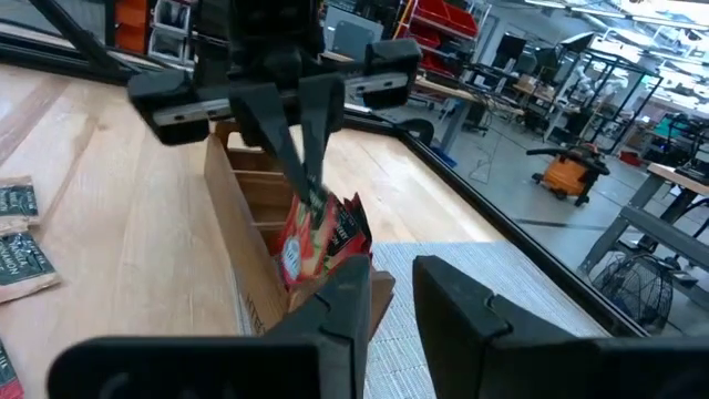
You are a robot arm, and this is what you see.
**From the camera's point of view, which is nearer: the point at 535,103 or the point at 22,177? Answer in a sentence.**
The point at 22,177 is closer.

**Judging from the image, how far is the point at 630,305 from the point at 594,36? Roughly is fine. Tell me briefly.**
Around 3.9m, point to point.

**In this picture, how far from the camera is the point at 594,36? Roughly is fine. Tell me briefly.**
Somewhere near 4.2m.

